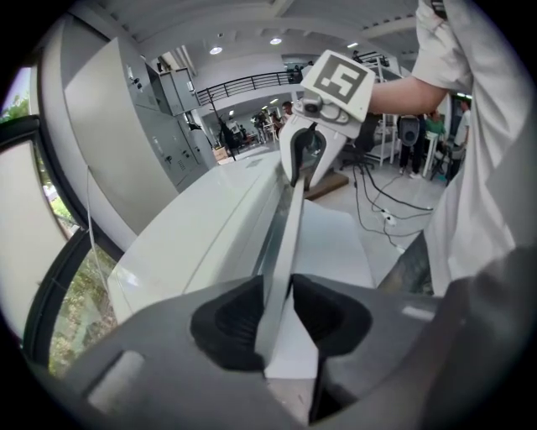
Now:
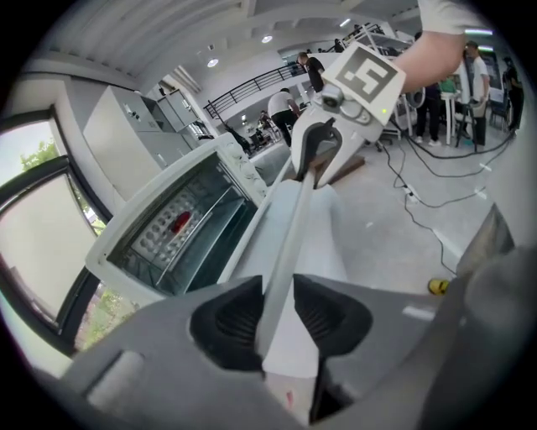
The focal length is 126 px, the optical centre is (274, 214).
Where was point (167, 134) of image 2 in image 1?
[164, 116]
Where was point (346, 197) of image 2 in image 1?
[331, 213]
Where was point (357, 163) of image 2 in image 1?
[341, 182]
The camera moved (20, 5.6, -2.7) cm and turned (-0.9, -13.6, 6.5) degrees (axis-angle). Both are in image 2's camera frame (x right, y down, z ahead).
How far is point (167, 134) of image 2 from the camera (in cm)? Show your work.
Match in image 1: (164, 116)
Lens distortion: too large to triangulate
Depth by eye ≈ 69.7 cm
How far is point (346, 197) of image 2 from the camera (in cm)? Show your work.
Match in image 1: (331, 213)
Lens distortion: too large to triangulate
Depth by eye ≈ 125.0 cm
